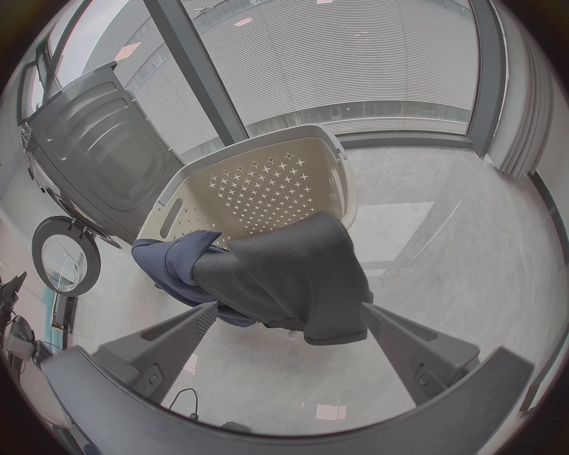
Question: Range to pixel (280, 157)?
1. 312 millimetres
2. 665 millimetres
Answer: 1.

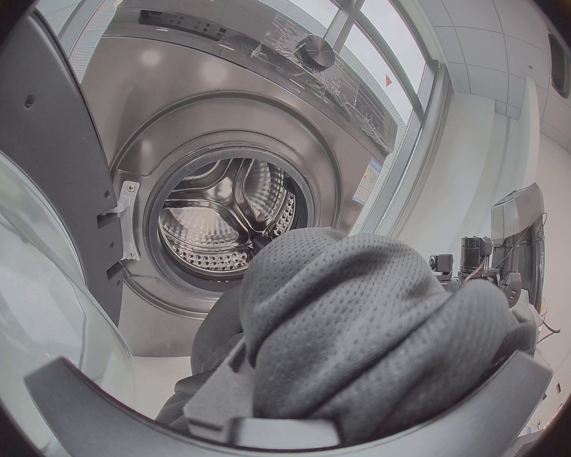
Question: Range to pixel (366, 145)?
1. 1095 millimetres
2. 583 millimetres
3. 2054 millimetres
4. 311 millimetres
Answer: 4.

